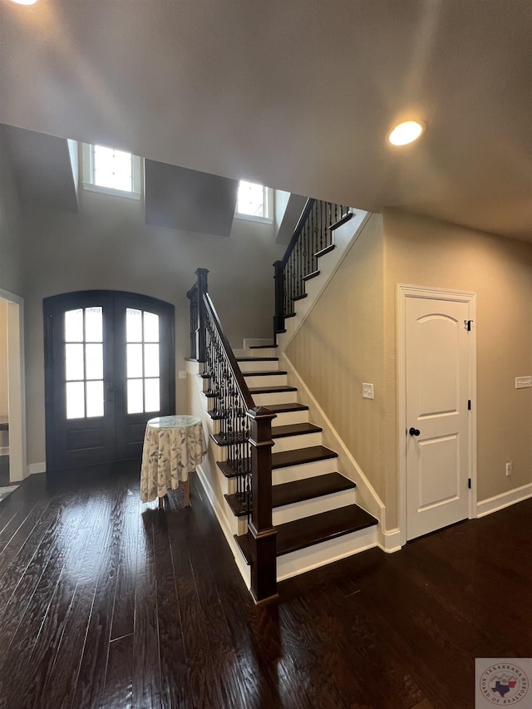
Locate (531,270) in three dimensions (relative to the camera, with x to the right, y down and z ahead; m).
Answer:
(2.88, -0.91, 3.06)

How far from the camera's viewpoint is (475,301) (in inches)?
104

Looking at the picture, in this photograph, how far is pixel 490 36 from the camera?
40.2 inches

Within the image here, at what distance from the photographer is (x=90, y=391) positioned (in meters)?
4.02

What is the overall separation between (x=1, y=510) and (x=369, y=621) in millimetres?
3435

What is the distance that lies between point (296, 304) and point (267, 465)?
2.21 metres

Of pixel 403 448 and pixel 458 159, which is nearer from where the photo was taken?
pixel 458 159

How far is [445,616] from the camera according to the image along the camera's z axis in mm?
1661

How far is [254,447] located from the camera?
179 centimetres

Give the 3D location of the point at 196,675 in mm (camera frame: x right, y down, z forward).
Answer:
(-332, 1535, 1348)

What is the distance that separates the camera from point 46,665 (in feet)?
4.57

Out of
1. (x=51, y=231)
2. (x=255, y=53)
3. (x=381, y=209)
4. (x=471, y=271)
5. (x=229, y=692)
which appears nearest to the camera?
(x=255, y=53)

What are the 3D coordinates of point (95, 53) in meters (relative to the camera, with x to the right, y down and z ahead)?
(-0.64, -1.13, 1.05)

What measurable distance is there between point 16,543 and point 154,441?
1268 mm

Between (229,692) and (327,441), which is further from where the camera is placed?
(327,441)

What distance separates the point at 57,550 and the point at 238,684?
5.81 ft

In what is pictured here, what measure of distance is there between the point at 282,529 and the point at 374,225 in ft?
8.13

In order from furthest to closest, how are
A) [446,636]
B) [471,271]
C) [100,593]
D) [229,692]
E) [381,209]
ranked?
[471,271] > [381,209] > [100,593] > [446,636] > [229,692]

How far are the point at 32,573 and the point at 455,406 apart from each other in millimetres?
3584

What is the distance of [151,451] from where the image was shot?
270 centimetres

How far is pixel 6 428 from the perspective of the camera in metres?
4.17

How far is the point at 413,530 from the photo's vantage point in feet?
7.68

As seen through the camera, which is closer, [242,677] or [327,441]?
[242,677]
